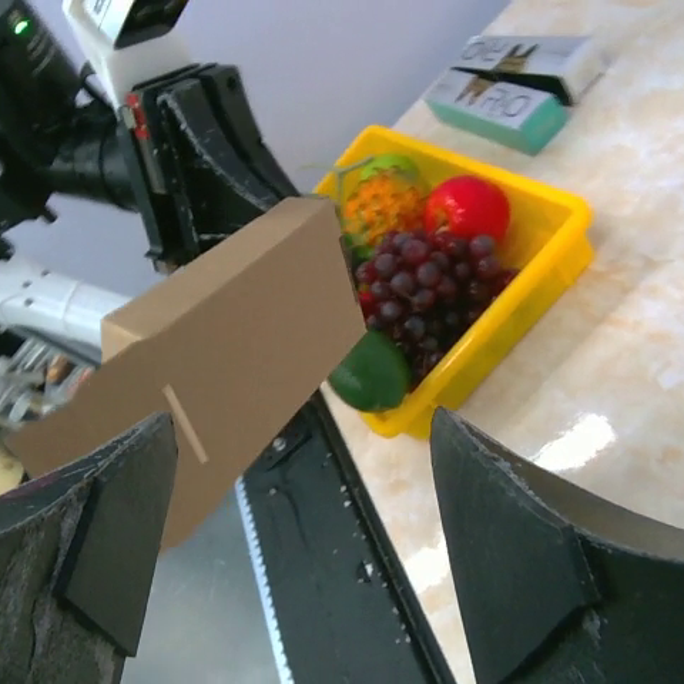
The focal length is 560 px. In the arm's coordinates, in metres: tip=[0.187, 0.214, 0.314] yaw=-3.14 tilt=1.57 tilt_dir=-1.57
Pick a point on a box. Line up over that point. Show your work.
Box: pixel (220, 358)
Going straight down, the gripper lands at: (631, 631)
Error right in the image: about -0.060 m
Error up in the image: about 0.062 m
Image right, in the arm's axes = (cos(yaw), sin(yaw)) = (cos(-3.14), sin(-3.14)) = (-1.000, -0.002)
Image up, in the arm's axes = (-sin(yaw), cos(yaw)) = (0.002, -1.000)
Move = error right * image right + error up * image up = -0.060 * (-1.000, -0.002) + 0.062 * (0.002, -1.000) = (0.060, -0.062) m
Goal = tip + move = (0.187, 0.214) + (0.060, -0.062) = (0.247, 0.152) m
Distance to move = sqrt(0.060^2 + (-0.062)^2) = 0.086 m
Lined up before moving (within 0.02 m)? 0.086 >= 0.02, so no
